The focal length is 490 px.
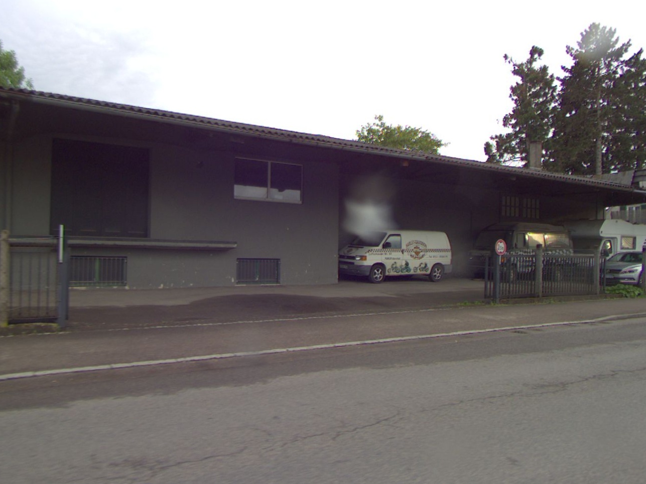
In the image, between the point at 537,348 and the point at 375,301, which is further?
the point at 375,301

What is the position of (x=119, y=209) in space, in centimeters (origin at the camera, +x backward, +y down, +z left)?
(-1353, -89, 581)

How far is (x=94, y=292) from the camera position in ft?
37.5

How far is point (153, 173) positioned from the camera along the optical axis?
13.8 m

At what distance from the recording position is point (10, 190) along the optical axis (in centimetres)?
1168

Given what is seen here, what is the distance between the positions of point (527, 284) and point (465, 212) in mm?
8604

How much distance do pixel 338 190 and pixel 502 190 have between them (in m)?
9.85

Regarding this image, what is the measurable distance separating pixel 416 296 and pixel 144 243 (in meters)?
7.76

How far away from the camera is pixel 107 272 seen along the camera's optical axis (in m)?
13.2

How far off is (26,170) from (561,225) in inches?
854

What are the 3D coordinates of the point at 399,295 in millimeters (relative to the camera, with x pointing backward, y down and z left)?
(-14175, 1438, -2099)

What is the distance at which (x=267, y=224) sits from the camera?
1605 cm

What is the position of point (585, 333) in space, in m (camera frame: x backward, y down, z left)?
(-10.13, 1.69, -4.96)

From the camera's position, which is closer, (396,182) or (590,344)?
(590,344)

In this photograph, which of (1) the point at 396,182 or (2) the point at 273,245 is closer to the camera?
(2) the point at 273,245

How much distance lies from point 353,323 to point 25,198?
883 cm

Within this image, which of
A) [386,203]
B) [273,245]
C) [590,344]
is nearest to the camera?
[590,344]

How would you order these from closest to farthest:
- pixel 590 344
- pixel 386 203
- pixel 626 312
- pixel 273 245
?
pixel 590 344, pixel 626 312, pixel 273 245, pixel 386 203

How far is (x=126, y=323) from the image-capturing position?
8.61 meters

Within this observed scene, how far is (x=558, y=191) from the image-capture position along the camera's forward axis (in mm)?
27504

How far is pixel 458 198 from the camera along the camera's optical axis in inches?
924

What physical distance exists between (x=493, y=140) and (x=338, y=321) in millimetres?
49548

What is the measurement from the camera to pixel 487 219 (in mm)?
24528
